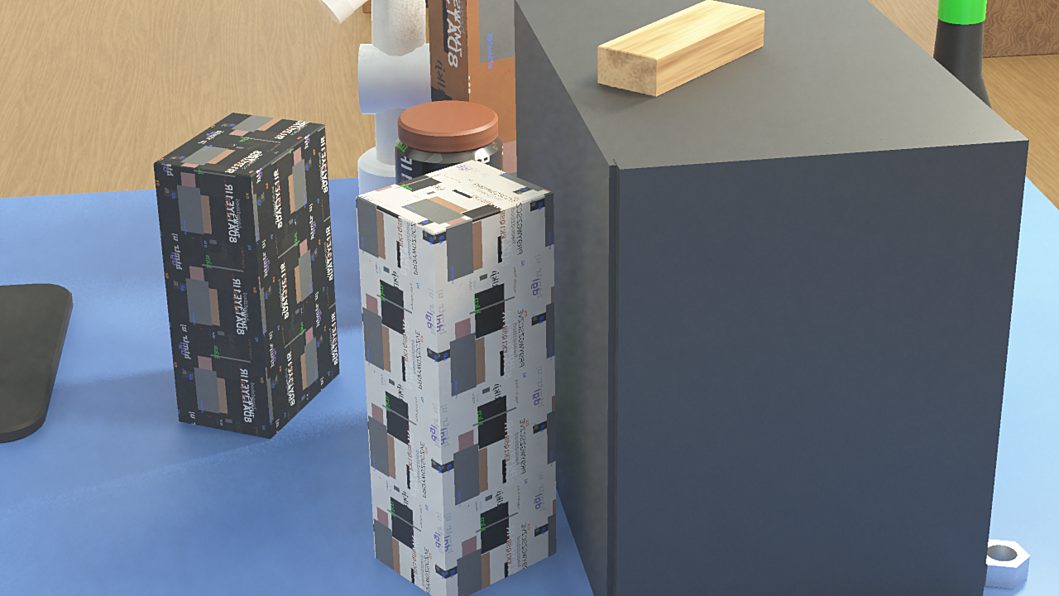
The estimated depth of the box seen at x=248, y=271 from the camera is 1153 mm.
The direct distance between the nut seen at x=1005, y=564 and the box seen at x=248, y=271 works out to 460 mm.
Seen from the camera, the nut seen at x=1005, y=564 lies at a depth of 1036 mm.
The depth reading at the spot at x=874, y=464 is 984 mm.
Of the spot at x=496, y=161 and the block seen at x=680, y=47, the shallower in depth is the block seen at x=680, y=47.
